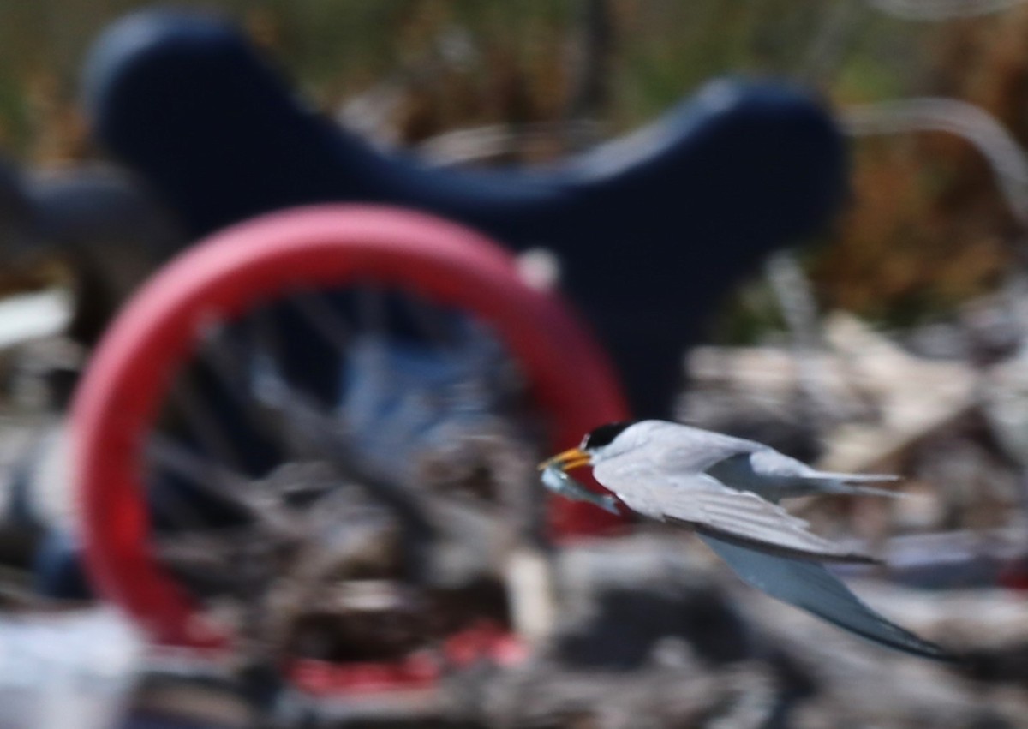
What's the end-to-end length of the tern in flight? Reply in plain English.

I'd put the tern in flight at 22.0 centimeters.

How far off is the tern in flight from whoever took this picture? Reply in plain English.

The camera is 113.9 centimeters from the tern in flight.

